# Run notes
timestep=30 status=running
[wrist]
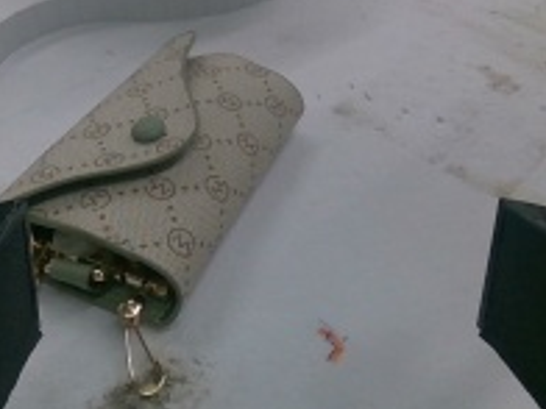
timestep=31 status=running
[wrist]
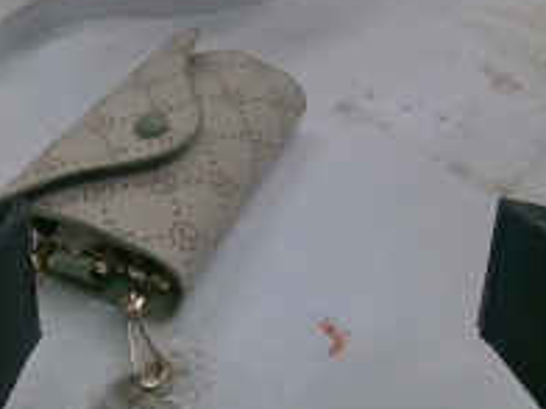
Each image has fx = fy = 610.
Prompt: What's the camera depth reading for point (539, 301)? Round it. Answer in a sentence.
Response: It's 4 inches away.

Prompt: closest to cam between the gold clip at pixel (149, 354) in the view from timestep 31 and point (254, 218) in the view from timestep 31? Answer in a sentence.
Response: Pretty sure it's the gold clip at pixel (149, 354) in the view from timestep 31.

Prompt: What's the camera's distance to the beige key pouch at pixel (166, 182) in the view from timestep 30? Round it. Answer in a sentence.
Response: The beige key pouch at pixel (166, 182) in the view from timestep 30 sits about 7 inches away.

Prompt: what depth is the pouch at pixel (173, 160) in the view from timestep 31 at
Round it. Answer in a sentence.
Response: The pouch at pixel (173, 160) in the view from timestep 31 sits about 7 inches away.

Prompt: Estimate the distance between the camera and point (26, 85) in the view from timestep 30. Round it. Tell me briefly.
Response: Maybe 10 inches.

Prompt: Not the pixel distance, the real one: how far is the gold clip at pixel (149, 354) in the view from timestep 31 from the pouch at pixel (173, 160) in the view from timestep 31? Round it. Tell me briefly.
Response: Looks like 2 inches.

